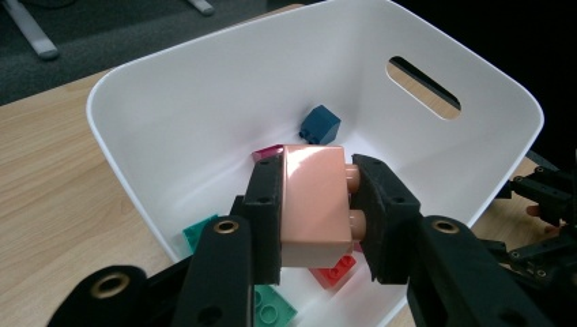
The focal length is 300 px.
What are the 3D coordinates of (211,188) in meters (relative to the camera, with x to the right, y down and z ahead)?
(-0.074, 0.024, 0.285)

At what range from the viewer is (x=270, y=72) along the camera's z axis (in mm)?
254

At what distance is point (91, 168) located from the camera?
283mm

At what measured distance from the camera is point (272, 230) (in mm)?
76

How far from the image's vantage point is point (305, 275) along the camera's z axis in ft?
0.842

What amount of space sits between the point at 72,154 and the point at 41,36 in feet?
4.423

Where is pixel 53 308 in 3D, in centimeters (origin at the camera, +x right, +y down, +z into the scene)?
(-17.4, 10.7, 21.7)

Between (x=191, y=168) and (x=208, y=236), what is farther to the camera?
(x=191, y=168)

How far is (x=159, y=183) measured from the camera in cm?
24.4

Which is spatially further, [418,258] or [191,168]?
[191,168]

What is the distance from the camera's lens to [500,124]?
0.233 meters

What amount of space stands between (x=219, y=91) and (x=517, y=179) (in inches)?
12.35

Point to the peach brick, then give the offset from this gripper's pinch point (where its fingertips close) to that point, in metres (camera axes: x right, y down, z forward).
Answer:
(313, 205), offset (-0.002, 0.005, -0.023)

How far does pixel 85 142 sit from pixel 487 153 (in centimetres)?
37.3

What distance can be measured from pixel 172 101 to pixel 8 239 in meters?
0.184

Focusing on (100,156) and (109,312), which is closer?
(109,312)

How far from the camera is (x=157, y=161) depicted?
0.226 m

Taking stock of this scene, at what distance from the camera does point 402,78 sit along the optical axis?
0.441 meters
